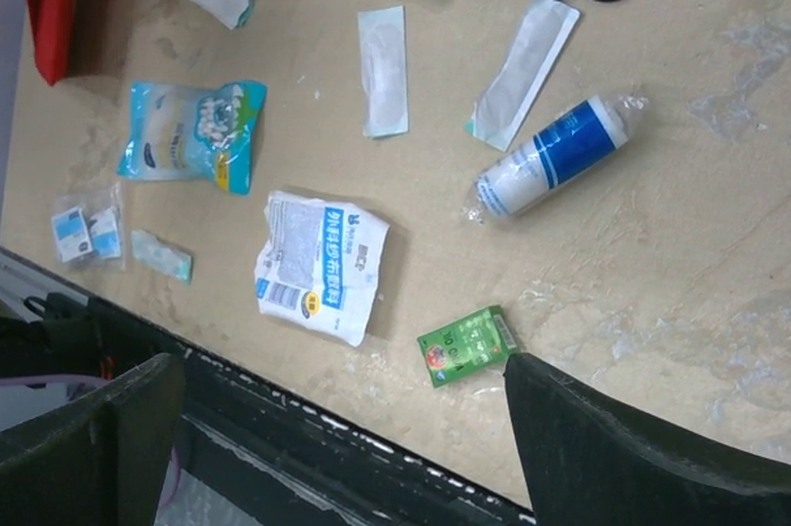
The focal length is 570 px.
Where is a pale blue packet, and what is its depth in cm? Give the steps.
Location: (190, 130)
Opposite edges: (185, 179), (198, 89)
Apparent size = √((198 - 185)² + (179 - 89)²) = 91 px
True size ≈ 7.9 cm
Distance = focal length · true size / apparent size = 570 · 7.9 / 91 = 49.5 cm
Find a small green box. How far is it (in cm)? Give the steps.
Location: (465, 345)
Opposite edges: (425, 360), (508, 329)
Apparent size = √((508 - 425)² + (360 - 329)²) = 89 px
True size ≈ 5.6 cm
Distance = focal length · true size / apparent size = 570 · 5.6 / 89 = 35.9 cm
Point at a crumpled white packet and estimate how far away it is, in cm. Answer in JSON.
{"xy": [323, 264], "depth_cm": 41.0}
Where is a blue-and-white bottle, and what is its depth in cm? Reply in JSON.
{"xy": [555, 154], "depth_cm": 30.2}
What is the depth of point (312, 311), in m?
0.416
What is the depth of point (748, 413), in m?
0.286
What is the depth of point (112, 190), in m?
0.574
